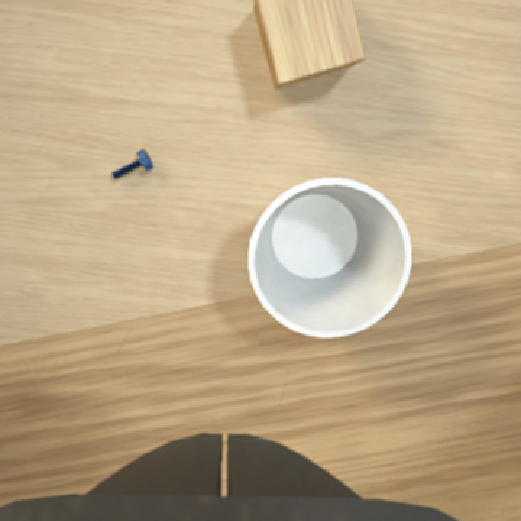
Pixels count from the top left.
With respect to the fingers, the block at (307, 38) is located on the right.
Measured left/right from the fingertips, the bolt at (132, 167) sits 6.4 cm left.
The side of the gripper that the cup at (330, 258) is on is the right.
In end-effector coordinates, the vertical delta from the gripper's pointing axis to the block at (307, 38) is 11.5 cm up.
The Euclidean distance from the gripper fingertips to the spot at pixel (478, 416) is 36.2 cm.
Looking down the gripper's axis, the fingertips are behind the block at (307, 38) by 23.8 cm.
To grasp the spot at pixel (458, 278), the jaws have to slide right.
